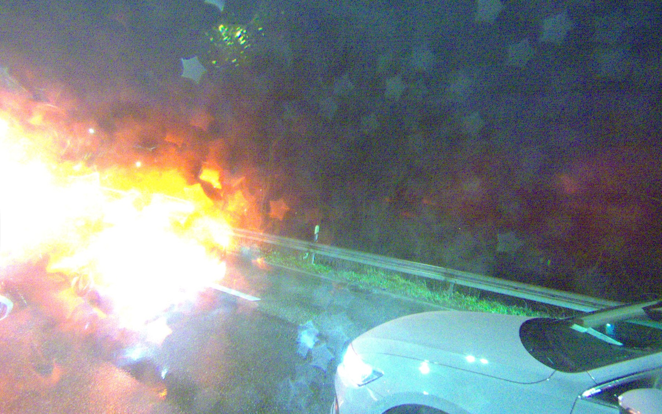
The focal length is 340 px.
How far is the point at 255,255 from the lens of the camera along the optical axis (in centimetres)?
1076

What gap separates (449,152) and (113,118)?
112 feet

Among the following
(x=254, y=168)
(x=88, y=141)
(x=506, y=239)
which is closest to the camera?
(x=254, y=168)

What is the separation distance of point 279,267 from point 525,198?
20.3 m

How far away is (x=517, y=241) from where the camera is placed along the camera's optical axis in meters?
26.4

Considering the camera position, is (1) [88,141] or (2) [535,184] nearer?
(2) [535,184]

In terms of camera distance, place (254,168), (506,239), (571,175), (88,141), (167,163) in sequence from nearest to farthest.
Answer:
(571,175), (254,168), (167,163), (506,239), (88,141)

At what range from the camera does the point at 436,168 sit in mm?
12739

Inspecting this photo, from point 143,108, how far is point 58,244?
34605mm

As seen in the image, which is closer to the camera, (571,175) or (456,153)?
(456,153)

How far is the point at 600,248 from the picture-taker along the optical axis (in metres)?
11.2

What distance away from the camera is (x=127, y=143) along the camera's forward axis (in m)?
32.7

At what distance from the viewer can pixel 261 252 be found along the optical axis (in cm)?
1162

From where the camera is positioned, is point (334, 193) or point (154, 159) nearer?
point (334, 193)

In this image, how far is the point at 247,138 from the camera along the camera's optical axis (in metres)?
16.2

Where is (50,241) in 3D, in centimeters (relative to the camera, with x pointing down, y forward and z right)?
(36, 510, -422)

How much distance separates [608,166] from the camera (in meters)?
12.4

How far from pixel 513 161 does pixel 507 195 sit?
8.92 ft

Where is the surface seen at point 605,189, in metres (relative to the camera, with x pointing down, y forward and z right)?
(-0.88, 11.73, 9.40)

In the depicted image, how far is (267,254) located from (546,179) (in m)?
11.4

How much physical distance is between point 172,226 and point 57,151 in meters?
49.9

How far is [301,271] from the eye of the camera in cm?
952

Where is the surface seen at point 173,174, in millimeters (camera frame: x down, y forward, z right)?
(-2565, 21928, -10235)
